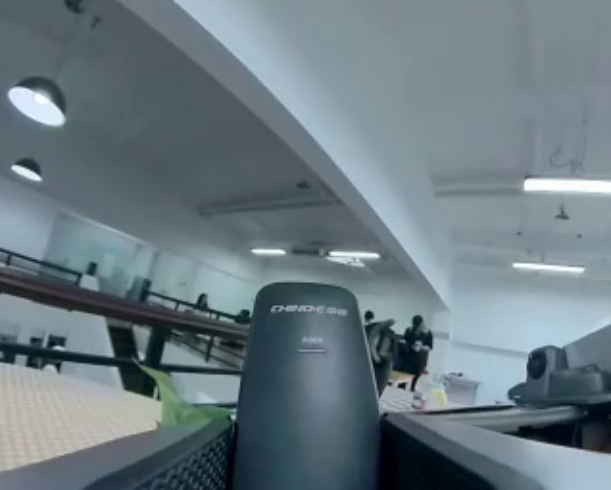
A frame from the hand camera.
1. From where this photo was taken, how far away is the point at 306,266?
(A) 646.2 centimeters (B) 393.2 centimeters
A
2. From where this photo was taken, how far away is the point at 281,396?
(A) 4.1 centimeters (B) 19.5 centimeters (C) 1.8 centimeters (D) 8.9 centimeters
D
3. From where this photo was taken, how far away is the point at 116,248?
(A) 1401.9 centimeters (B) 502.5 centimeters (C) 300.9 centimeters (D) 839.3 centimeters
B
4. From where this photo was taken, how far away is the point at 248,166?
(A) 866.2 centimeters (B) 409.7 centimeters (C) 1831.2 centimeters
B
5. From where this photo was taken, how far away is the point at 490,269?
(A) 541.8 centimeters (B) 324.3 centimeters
A
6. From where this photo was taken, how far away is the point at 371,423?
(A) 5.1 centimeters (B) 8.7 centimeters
B
